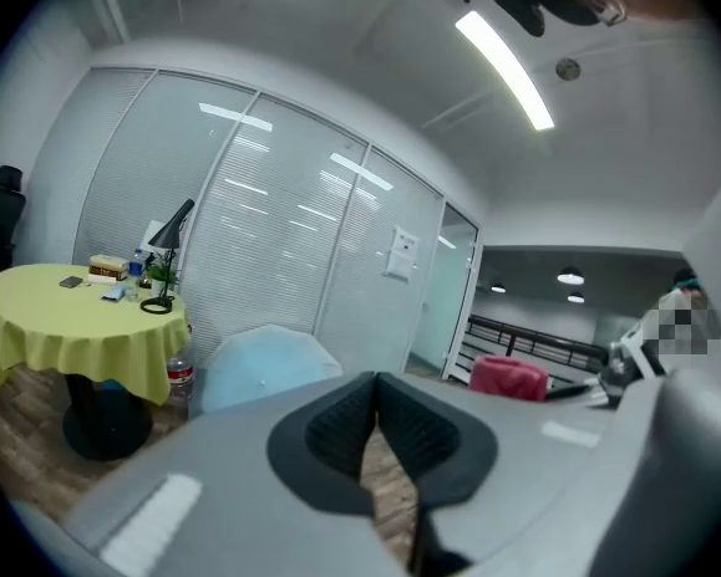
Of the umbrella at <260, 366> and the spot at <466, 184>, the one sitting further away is the spot at <466, 184>.
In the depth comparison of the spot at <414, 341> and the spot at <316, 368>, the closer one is the spot at <316, 368>.
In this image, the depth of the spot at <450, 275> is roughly 2.58 m.
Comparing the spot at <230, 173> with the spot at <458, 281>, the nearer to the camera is the spot at <230, 173>.
